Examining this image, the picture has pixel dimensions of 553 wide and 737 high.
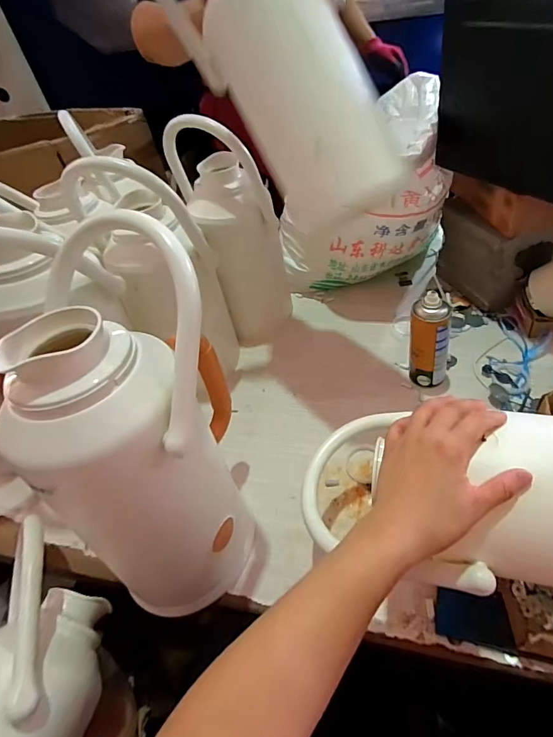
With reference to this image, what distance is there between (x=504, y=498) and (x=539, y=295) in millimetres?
531

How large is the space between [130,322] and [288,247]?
0.406 metres

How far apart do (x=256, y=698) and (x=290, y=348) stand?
62.3 cm

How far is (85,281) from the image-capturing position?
0.567 metres

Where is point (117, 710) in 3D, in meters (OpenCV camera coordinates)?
(-0.195, 0.430, 0.648)

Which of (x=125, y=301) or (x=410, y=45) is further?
(x=410, y=45)

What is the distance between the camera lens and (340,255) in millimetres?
855

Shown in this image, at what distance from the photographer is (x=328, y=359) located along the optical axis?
0.846 meters

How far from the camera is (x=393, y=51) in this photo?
0.957m

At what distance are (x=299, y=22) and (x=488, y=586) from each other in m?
0.602

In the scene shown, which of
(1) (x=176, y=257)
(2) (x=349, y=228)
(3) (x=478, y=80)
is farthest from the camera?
(2) (x=349, y=228)

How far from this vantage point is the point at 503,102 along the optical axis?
0.595 m

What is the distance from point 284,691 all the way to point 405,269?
84.8cm

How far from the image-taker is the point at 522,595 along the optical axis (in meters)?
0.473

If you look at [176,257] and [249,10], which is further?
[249,10]

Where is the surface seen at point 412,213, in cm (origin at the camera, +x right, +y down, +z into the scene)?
(25.8, -29.5, 73.1)

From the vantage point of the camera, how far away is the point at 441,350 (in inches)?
26.97

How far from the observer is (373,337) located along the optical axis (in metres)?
0.871

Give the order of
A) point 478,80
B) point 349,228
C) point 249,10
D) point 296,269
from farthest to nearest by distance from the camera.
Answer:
point 296,269 → point 349,228 → point 478,80 → point 249,10

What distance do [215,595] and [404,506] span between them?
335mm

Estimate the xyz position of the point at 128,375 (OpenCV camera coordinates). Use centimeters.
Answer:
(-12.1, 0.1, 37.9)

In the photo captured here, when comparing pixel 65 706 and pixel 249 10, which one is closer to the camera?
pixel 249 10

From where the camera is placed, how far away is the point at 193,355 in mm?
378
